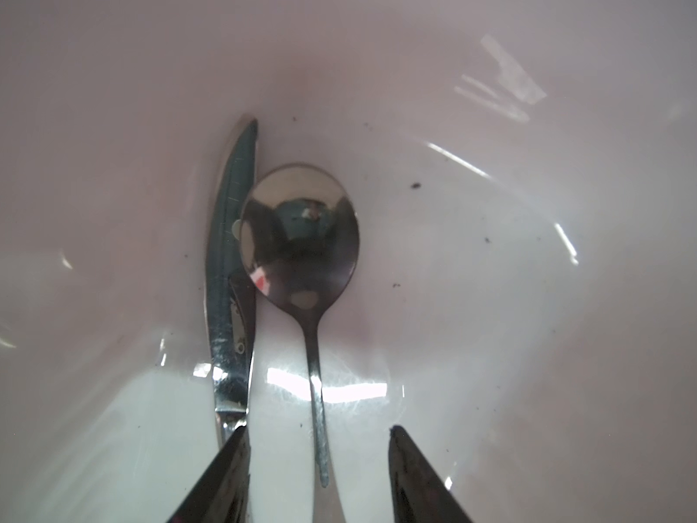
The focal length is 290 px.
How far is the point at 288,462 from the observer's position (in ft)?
0.383

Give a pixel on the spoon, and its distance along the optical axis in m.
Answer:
(299, 236), 0.085 m

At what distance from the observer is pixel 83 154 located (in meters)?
0.079

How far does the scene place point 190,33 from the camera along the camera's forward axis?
0.251ft

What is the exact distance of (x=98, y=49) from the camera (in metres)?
0.074

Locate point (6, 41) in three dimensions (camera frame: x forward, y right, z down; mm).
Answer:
(70, -89, -54)

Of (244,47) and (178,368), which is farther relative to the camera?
(178,368)

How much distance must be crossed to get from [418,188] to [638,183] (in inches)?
2.93

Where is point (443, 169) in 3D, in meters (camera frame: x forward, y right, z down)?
(0.096, 0.029, -0.026)

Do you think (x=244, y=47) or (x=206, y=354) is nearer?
(x=244, y=47)

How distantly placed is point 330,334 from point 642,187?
11.5cm

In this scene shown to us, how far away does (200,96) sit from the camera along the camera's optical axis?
80mm

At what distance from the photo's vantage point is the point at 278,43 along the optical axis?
0.081 m

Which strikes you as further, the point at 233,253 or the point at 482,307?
the point at 482,307

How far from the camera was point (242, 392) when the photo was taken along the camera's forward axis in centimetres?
10.4

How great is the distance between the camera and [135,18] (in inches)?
2.91

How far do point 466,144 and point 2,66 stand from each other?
131mm

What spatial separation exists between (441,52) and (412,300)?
7.1 centimetres
